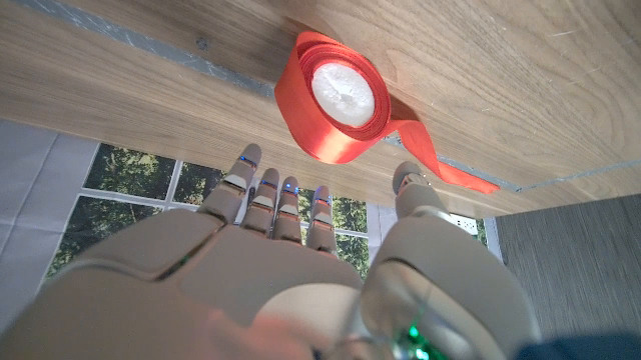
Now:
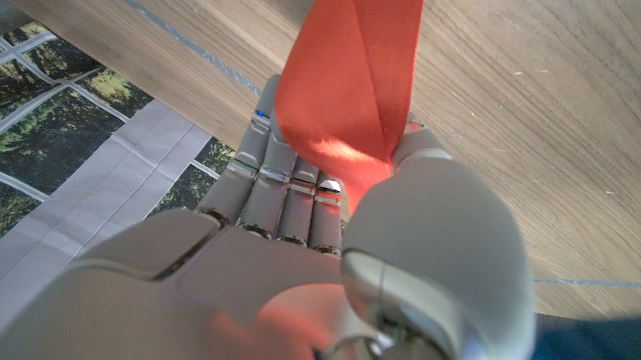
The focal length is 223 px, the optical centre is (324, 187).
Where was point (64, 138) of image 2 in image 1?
out of view
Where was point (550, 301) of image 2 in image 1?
[540, 199]
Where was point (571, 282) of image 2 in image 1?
[571, 177]
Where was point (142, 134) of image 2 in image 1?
out of view
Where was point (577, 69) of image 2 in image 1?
out of view
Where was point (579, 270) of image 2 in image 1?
[587, 164]
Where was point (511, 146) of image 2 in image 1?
[582, 20]
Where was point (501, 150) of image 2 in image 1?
[562, 33]
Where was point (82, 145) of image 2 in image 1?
out of view
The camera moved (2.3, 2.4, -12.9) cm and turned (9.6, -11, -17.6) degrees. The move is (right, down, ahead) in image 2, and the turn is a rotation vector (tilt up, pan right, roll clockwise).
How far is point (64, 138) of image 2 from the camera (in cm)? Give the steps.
In image 1: out of view, so can't triangulate
Depth ≈ 45.3 cm
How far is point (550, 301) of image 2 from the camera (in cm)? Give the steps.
In image 1: (540, 199)
Lens distortion: small, but non-square pixels can throw off triangulation
Depth ≈ 53.7 cm
